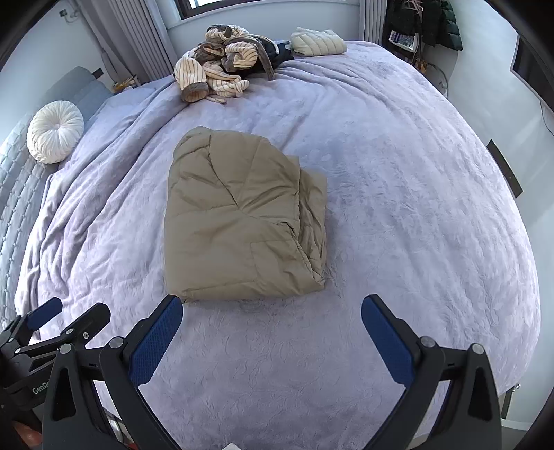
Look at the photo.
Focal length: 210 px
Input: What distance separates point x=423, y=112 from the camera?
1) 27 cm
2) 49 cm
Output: 2
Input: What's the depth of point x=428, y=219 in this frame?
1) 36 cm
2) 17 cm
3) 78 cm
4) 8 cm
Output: 1
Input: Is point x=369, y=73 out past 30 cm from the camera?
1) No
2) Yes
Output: 2
